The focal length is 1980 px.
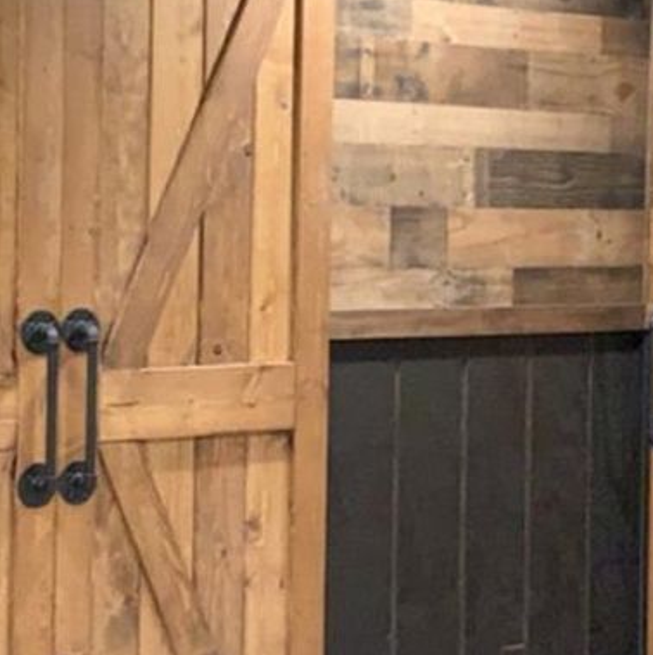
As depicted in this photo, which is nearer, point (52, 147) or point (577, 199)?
point (52, 147)

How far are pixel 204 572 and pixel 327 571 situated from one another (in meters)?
0.35

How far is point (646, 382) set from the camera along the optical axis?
4924mm

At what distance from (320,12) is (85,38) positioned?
569mm

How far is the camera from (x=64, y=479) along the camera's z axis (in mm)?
3939

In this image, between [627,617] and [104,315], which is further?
[627,617]

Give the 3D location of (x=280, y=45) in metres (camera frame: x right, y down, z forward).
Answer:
(-0.10, -0.60, 4.20)

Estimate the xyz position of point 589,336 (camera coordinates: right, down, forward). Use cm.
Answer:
(64, 2, 483)

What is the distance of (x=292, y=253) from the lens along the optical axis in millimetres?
4250

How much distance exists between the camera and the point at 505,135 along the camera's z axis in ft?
15.2

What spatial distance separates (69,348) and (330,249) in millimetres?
684

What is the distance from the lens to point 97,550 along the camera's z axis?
402 cm

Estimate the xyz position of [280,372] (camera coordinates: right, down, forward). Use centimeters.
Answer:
(-10, 10, 423)

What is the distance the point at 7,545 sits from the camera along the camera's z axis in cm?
389

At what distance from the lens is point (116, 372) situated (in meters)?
4.00

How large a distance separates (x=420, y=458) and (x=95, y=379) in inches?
36.1

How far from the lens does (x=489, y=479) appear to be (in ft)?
15.4

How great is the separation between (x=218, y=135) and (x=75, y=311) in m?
0.49

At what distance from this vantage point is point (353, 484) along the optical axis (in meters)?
4.44

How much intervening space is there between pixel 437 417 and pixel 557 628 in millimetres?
660

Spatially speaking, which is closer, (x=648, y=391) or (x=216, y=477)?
(x=216, y=477)
